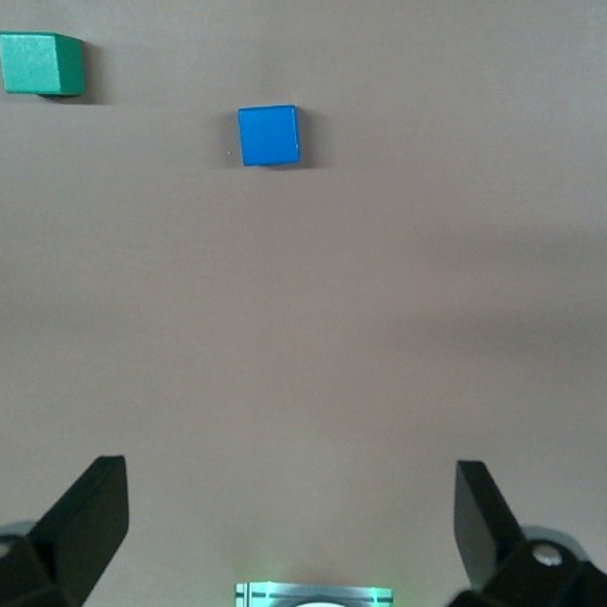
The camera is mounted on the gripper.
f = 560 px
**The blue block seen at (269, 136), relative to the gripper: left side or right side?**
Left

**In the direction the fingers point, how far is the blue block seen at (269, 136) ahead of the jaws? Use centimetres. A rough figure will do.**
35 cm

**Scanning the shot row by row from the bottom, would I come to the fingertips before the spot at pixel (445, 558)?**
No

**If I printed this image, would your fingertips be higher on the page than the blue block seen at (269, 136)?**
No

